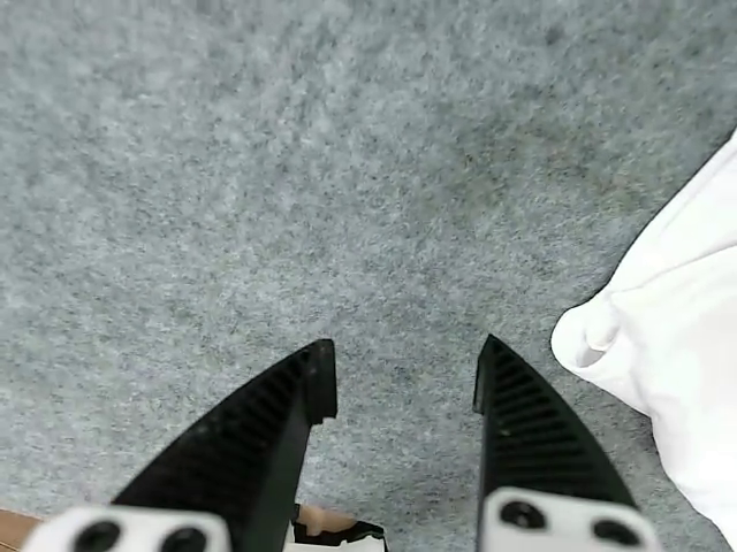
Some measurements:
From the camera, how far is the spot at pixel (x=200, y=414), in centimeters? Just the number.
22.4
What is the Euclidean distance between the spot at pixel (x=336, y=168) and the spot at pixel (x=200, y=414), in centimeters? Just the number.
13.0
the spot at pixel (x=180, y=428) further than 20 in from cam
No.
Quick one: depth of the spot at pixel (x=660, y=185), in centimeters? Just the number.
15.6
